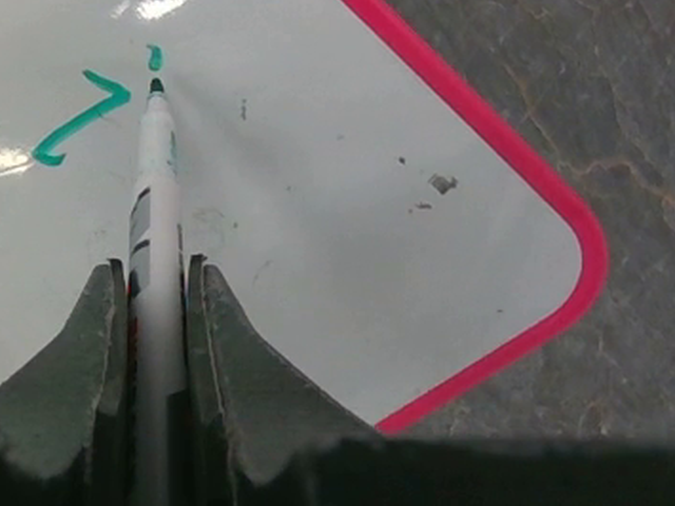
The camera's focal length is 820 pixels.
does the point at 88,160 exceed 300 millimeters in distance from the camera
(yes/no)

No.

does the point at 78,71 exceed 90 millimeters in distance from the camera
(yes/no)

Yes.

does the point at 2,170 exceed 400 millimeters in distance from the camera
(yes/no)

No.

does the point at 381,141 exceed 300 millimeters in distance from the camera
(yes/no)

No.

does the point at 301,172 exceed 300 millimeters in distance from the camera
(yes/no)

No.

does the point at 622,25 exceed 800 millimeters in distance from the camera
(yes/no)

No.

